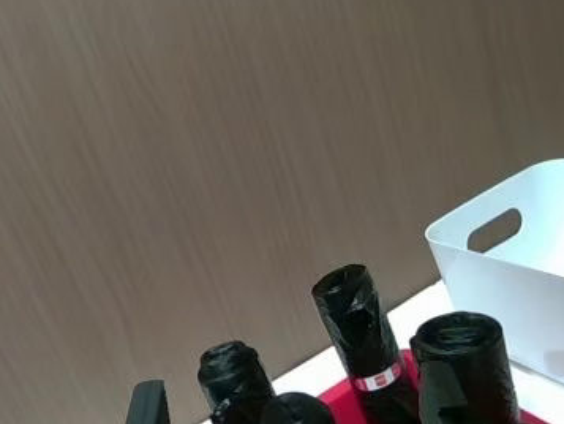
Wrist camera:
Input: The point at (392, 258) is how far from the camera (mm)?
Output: approx. 697 mm
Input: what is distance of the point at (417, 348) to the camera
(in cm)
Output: approx. 34.0 cm
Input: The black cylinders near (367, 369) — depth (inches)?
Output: approx. 17.2 in
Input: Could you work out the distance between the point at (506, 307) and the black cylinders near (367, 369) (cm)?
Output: approx. 15.6 cm
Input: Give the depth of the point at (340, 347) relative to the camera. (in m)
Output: approx. 0.439 m
